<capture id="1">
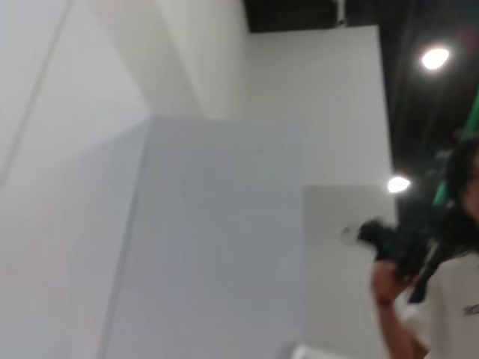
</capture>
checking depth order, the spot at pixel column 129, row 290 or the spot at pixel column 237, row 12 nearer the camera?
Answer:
the spot at pixel column 129, row 290
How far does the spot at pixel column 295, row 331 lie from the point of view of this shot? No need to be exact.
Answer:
approx. 88 centimetres
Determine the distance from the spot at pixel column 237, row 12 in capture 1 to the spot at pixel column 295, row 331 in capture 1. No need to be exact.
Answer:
approx. 201 centimetres
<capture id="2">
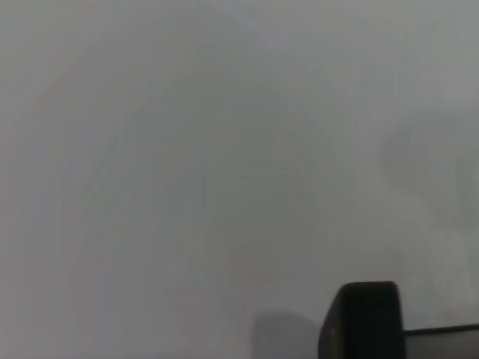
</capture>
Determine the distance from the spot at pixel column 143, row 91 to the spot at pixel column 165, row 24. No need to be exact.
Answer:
approx. 4 centimetres
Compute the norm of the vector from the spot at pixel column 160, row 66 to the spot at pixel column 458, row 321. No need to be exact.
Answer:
approx. 18 centimetres
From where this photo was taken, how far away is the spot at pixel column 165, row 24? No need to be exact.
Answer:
approx. 34 centimetres
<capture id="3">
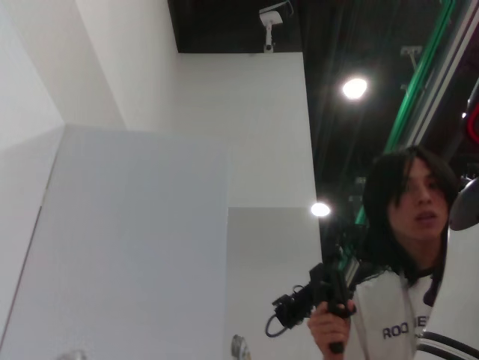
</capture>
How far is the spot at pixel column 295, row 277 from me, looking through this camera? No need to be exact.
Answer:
approx. 190 centimetres
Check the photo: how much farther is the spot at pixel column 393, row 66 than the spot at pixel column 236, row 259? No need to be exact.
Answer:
approx. 163 centimetres
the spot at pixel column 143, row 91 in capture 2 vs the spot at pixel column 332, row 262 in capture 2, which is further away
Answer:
the spot at pixel column 143, row 91 in capture 2
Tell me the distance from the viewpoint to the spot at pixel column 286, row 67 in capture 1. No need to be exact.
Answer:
approx. 265 centimetres
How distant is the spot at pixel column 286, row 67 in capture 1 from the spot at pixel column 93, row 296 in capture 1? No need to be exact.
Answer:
approx. 208 centimetres
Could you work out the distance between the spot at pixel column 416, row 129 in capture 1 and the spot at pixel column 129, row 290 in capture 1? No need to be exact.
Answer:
approx. 388 centimetres
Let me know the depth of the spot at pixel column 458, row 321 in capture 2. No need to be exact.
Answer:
approx. 27 centimetres
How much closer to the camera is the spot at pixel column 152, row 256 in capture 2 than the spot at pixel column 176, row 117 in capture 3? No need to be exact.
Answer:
228 centimetres
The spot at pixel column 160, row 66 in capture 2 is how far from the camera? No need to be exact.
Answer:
approx. 33 centimetres
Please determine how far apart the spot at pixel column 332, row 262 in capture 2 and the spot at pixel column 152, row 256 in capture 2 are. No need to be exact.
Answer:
approx. 8 centimetres
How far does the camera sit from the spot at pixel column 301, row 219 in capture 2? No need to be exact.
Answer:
approx. 29 centimetres
